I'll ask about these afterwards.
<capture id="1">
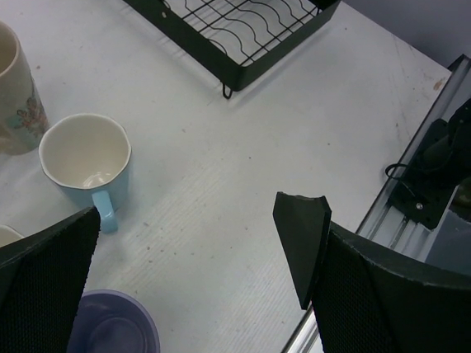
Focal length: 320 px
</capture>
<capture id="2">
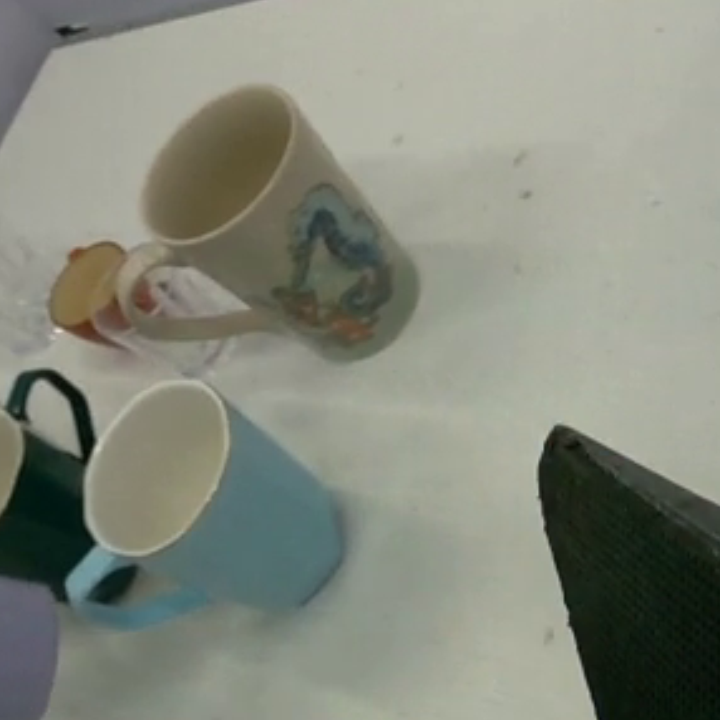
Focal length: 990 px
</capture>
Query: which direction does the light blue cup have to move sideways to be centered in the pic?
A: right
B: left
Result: A: right
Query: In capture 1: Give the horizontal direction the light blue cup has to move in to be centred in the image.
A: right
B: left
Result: A: right
